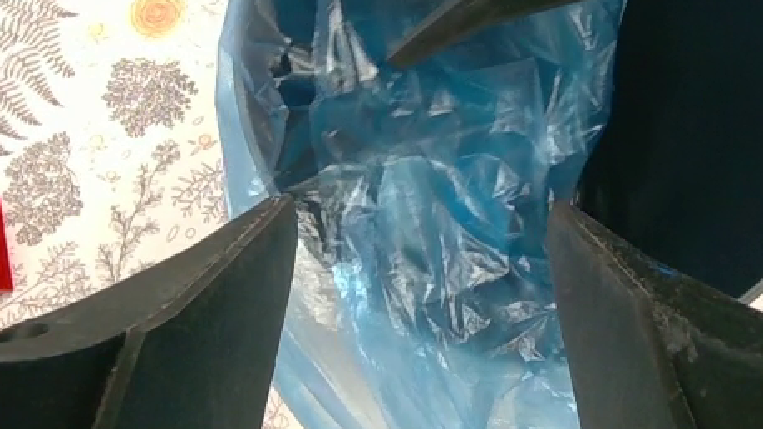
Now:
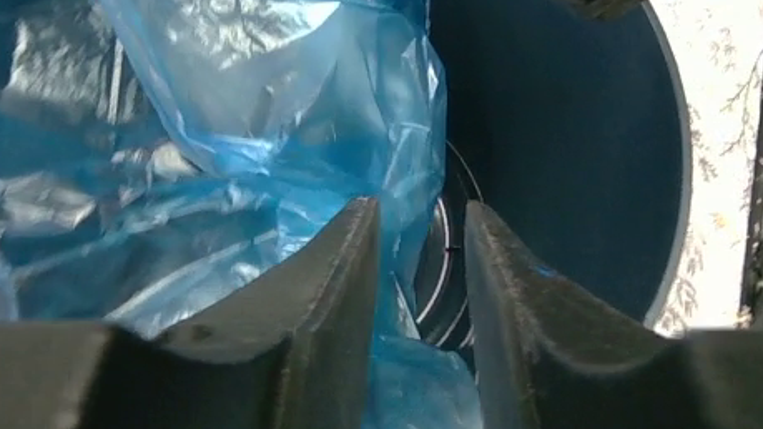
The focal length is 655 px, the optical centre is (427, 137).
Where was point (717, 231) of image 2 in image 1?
out of view
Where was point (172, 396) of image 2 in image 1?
on the gripper
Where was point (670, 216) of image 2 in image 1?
out of view
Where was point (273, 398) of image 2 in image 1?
on the gripper
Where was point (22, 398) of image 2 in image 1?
on the gripper
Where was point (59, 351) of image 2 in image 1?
on the gripper
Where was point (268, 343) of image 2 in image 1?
on the gripper
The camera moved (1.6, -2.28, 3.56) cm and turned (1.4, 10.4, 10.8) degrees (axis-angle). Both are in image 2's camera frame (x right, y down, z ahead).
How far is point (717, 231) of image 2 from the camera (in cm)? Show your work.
Same point in image 1: out of view, so can't triangulate
Depth ≈ 44.0 cm
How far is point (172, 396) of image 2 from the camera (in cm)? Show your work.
Same point in image 1: it moves with the camera, so can't triangulate
Depth ≈ 4.0 cm
